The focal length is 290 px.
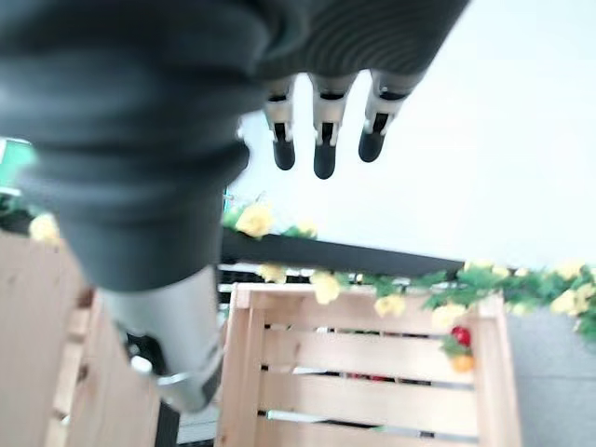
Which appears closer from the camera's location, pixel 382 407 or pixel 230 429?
pixel 230 429

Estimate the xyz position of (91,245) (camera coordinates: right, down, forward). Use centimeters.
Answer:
(-4.1, 0.1, 6.3)

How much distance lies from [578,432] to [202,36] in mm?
938

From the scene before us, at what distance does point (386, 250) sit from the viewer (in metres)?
0.36

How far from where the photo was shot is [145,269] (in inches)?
2.61

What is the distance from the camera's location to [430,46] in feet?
0.25

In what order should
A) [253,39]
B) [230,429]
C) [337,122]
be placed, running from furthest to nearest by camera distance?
[230,429] → [337,122] → [253,39]

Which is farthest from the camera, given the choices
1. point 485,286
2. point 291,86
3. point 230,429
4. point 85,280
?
point 230,429

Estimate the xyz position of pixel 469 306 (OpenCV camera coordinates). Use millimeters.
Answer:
(251, 92, 399)

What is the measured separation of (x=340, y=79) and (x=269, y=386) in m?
0.56

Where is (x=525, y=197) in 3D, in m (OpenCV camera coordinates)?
(0.631, -0.107, 0.770)

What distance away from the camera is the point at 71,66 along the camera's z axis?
0.140 feet

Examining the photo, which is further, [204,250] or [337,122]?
[337,122]

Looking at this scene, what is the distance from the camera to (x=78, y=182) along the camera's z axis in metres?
0.05

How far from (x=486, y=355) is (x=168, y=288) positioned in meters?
0.50

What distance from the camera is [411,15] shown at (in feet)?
0.21

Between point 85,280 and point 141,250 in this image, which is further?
point 85,280

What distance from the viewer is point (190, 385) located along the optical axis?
89 millimetres

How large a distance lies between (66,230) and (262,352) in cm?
56.3

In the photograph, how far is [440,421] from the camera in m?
0.48

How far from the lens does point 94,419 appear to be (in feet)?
0.56

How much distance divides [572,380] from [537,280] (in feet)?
1.29

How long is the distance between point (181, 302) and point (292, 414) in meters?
0.55
